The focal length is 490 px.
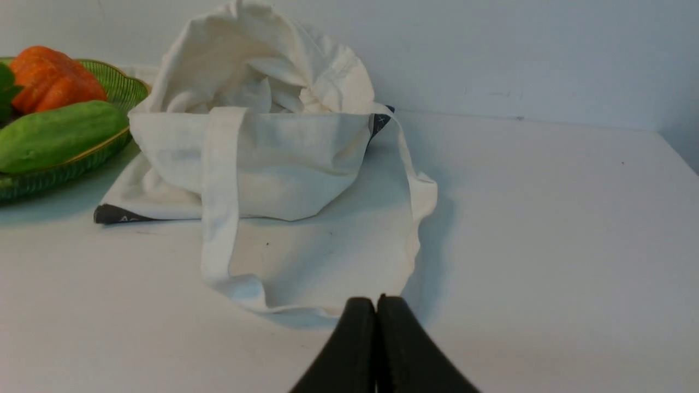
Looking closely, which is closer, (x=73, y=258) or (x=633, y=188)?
(x=73, y=258)

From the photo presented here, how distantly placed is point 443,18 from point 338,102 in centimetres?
14.3

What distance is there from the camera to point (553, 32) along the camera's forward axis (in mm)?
486

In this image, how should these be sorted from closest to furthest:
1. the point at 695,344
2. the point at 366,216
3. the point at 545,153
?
the point at 695,344
the point at 366,216
the point at 545,153

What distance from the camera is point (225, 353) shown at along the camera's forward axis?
279mm

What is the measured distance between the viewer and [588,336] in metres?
0.098

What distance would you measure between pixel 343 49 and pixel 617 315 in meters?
0.306

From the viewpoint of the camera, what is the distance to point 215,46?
43.4 centimetres

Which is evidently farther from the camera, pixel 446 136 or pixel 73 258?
pixel 446 136

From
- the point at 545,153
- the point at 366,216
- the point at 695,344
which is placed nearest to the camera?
the point at 695,344

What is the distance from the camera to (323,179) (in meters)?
0.379

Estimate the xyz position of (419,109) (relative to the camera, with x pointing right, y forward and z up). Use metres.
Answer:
(0.078, 0.551, 0.103)

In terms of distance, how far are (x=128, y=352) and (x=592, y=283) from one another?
301 mm

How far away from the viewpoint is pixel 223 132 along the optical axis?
30.0cm

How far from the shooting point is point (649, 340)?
30.7cm

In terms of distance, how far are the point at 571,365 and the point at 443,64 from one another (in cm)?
46.5

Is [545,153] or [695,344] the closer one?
[695,344]

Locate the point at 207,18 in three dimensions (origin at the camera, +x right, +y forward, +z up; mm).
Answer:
(-119, 419, 155)

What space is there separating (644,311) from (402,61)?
32.1 cm

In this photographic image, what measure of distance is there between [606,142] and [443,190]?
21.6 cm

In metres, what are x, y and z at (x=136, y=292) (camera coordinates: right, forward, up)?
(-0.134, 0.312, -0.057)

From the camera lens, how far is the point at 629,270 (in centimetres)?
36.0

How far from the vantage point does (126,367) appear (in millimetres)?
267
